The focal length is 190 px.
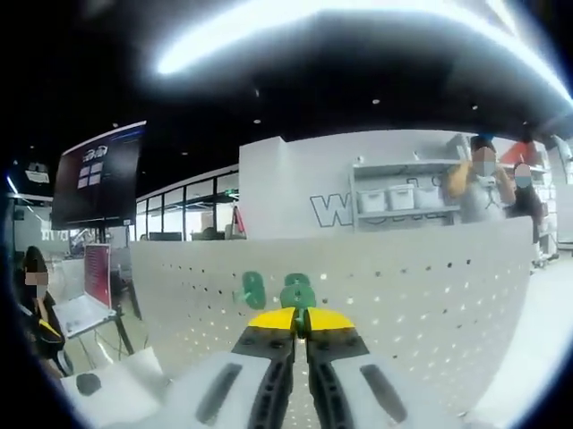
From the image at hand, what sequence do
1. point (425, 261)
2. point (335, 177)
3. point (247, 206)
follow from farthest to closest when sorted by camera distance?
point (247, 206), point (335, 177), point (425, 261)

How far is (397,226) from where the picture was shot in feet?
7.15

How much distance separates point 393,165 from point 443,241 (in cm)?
214.9

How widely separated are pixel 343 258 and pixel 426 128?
10.852 ft

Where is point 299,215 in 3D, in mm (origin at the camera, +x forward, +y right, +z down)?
(2810, 24, -56)

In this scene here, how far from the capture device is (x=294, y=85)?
5.783 ft

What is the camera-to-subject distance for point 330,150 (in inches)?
106.59

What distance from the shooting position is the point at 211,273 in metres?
0.21

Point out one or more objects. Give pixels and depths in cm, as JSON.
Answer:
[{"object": "mounted hook", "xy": [253, 290], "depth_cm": 19.4}, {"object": "green hook assembly", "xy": [298, 295], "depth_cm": 12.8}]

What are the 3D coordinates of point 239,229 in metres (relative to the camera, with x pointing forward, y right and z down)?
(2.713, -0.863, 0.143)

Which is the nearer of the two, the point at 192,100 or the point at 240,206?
the point at 192,100

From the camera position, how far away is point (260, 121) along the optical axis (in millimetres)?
2365

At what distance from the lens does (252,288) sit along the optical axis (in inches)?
7.65

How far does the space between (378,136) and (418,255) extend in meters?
2.88

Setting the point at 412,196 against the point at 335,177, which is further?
the point at 335,177

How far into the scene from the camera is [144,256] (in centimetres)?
26.6

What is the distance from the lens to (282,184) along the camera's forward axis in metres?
2.78

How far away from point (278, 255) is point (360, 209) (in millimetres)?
1911
